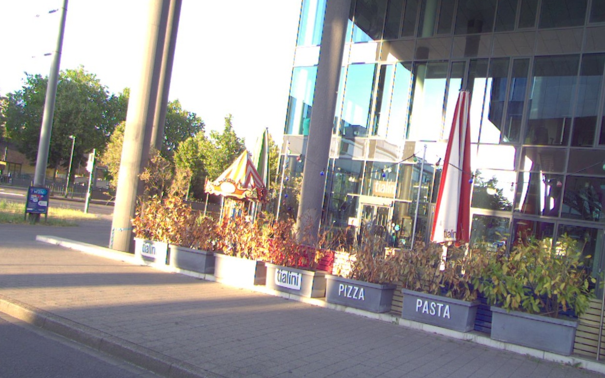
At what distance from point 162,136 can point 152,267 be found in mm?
5442

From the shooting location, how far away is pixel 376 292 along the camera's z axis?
694 centimetres

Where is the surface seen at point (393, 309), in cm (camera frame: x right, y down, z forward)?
(143, 182, 731)

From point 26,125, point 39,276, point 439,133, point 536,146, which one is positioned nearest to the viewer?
point 39,276

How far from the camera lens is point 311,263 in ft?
26.4

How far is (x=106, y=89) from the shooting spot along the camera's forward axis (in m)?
74.4

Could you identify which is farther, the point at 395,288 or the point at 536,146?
the point at 536,146

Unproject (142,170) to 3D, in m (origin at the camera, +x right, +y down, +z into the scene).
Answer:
(-3.79, -0.39, 12.13)

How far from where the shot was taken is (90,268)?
9.07m

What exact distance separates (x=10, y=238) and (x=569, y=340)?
41.9 feet

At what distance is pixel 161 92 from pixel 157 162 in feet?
8.77

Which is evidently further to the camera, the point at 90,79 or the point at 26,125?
the point at 90,79

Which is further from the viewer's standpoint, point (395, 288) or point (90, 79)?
point (90, 79)

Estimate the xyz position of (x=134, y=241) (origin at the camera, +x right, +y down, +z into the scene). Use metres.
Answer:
(-4.01, 1.25, 12.08)

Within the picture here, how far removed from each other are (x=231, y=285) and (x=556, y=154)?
10327mm

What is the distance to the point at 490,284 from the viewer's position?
236 inches

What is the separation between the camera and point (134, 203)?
12.1 meters

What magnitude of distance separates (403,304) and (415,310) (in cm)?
65

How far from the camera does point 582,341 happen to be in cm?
570

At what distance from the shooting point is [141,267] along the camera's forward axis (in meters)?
9.90

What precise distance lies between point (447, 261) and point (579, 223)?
8.40 m

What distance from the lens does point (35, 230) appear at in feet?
51.6

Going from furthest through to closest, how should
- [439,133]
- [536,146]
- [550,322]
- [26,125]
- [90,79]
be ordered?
1. [90,79]
2. [26,125]
3. [439,133]
4. [536,146]
5. [550,322]
